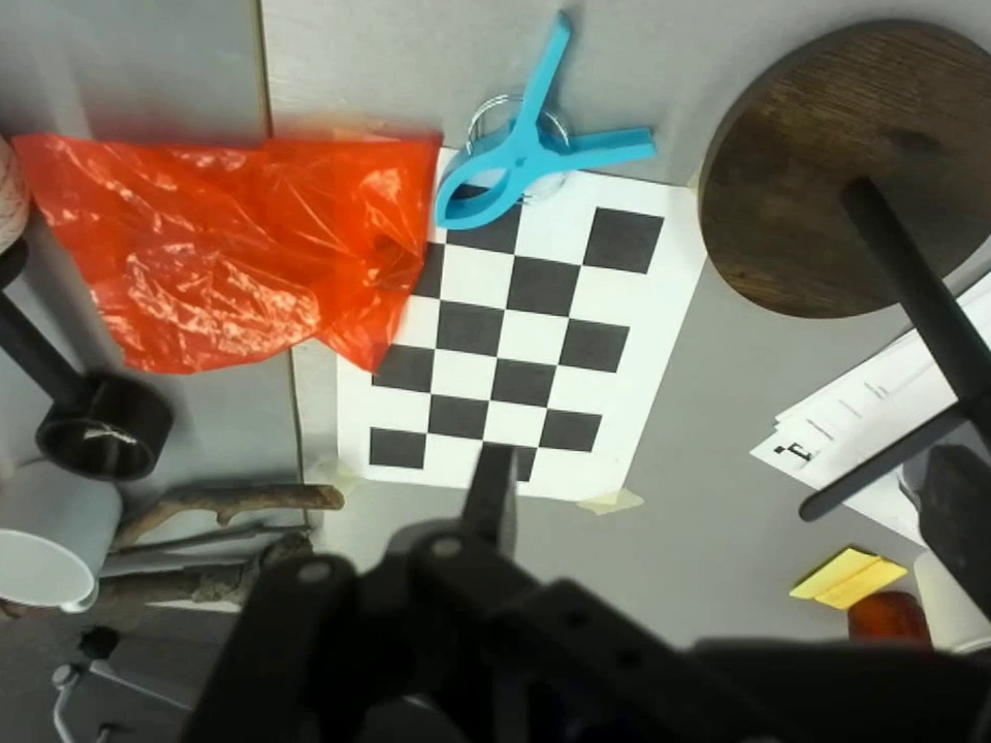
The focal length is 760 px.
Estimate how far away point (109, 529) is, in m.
0.562
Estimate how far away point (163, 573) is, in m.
0.626
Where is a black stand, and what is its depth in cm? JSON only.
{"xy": [105, 426], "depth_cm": 48.8}
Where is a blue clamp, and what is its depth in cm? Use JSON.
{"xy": [522, 151], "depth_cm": 38.1}
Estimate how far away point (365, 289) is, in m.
0.443
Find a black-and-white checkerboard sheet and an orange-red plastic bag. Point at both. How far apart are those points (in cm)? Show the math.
Black-and-white checkerboard sheet: pixel (522, 367), depth ≈ 50.1 cm
Orange-red plastic bag: pixel (248, 249), depth ≈ 41.3 cm
Gap across the image ≈ 15.8 cm
Depth gap = 50.1 - 41.3 = 8.8 cm
Total distance = √(gap across the image² + depth gap²) = √(15.8² + 8.8²) = 18.1 cm
